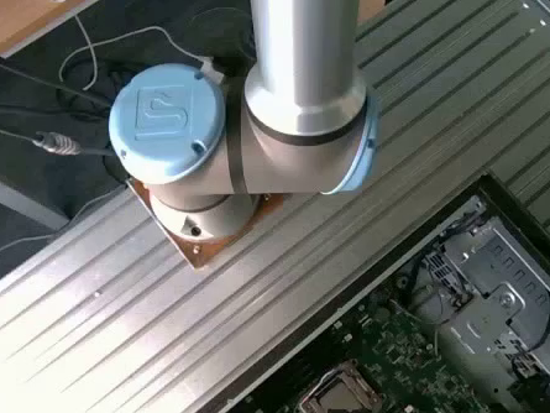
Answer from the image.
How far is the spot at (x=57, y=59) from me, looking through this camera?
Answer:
From the viewpoint of this photo, the spot at (x=57, y=59) is 174.9 cm away.
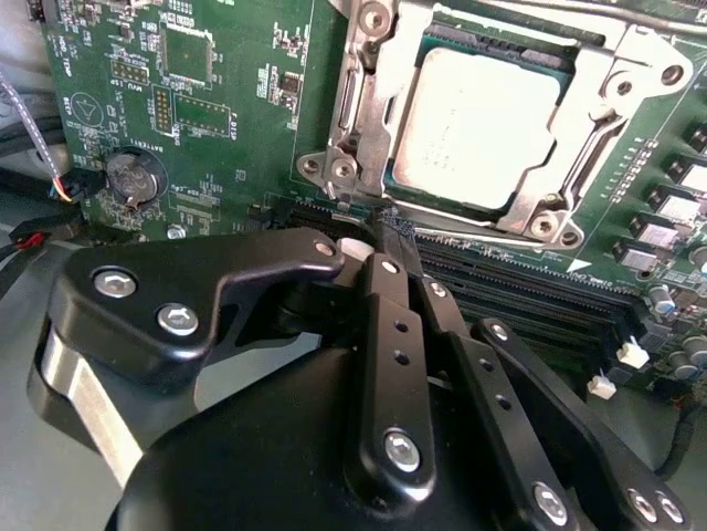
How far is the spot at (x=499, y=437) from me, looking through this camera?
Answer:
From the viewpoint of this photo, the spot at (x=499, y=437) is 7.4 cm away.
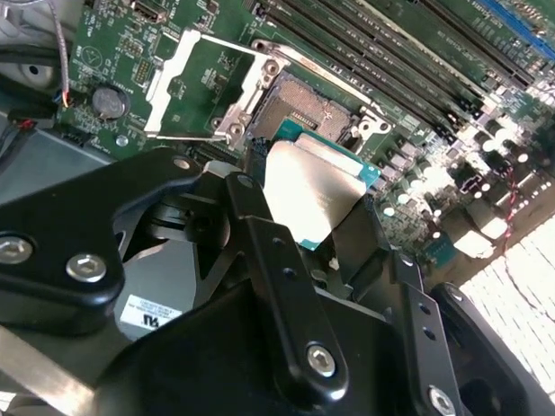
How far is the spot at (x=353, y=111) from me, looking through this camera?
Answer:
From the viewpoint of this photo, the spot at (x=353, y=111) is 22.7 cm away.
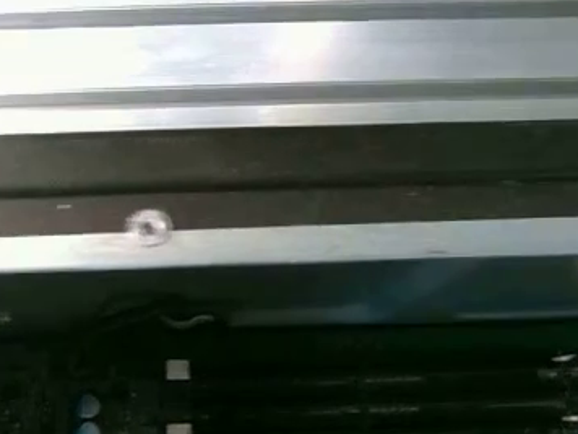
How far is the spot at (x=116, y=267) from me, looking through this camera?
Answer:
From the viewpoint of this photo, the spot at (x=116, y=267) is 8.1 cm away.
